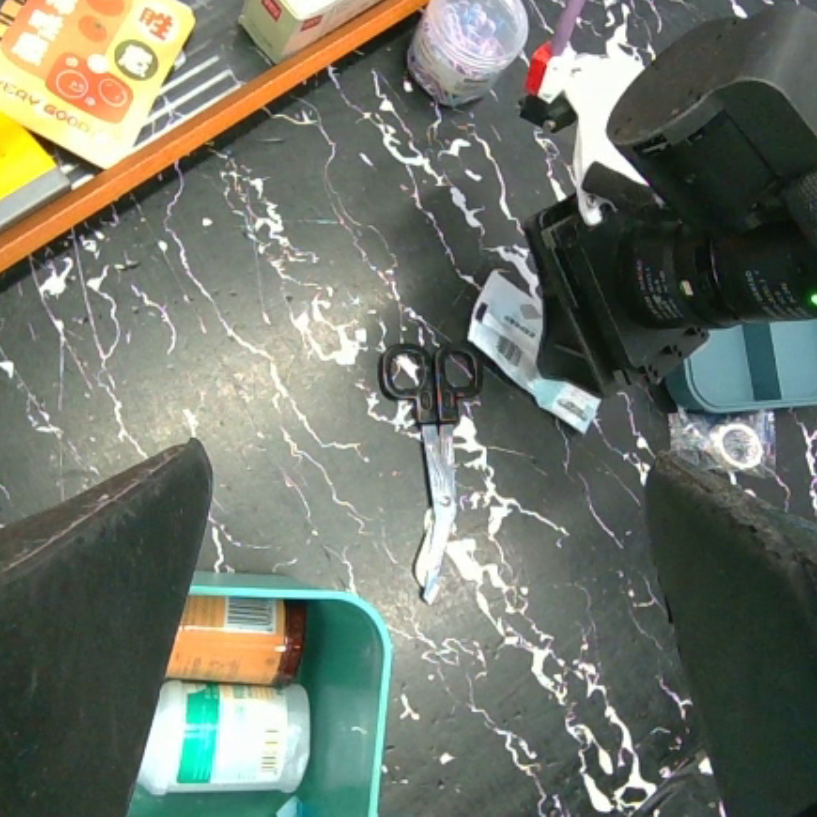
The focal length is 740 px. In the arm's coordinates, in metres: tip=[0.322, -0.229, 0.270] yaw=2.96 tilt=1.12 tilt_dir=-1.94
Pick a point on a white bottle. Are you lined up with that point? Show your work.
White bottle: pixel (222, 737)
Where the gripper would land if lowered straight down: (246, 504)
Gap right in the picture ≈ -0.010 m
Gap up in the picture ≈ -0.099 m
Picture right, in the arm's axes = (cos(yaw), sin(yaw)) = (cos(2.96), sin(2.96)) = (-0.984, 0.181)
Picture up, in the arm's axes = (-sin(yaw), cos(yaw)) = (-0.181, -0.984)
Move = gap right * picture right + gap up * picture up = -0.010 * (-0.984, 0.181) + (-0.099) * (-0.181, -0.984) = (0.028, 0.096) m
Goal = tip + move = (0.322, -0.229) + (0.028, 0.096) = (0.350, -0.133) m
Distance to move = sqrt(0.028^2 + 0.096^2) = 0.100 m
Lined up (within 0.02 m)? 0.100 >= 0.02, so no
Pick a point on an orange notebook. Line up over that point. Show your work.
Orange notebook: pixel (76, 55)
Where the gripper would land if lowered straight down: (246, 504)
Gap right in the picture ≈ -0.101 m
Gap up in the picture ≈ 0.220 m
Picture right, in the arm's axes = (cos(yaw), sin(yaw)) = (cos(2.96), sin(2.96)) = (-0.984, 0.181)
Picture up, in the arm's axes = (-sin(yaw), cos(yaw)) = (-0.181, -0.984)
Move = gap right * picture right + gap up * picture up = -0.101 * (-0.984, 0.181) + 0.220 * (-0.181, -0.984) = (0.060, -0.235) m
Goal = tip + move = (0.322, -0.229) + (0.060, -0.235) = (0.382, -0.464) m
Distance to move = sqrt(0.060^2 + (-0.235)^2) = 0.243 m
Already lined up (within 0.02 m)? 0.243 >= 0.02, so no
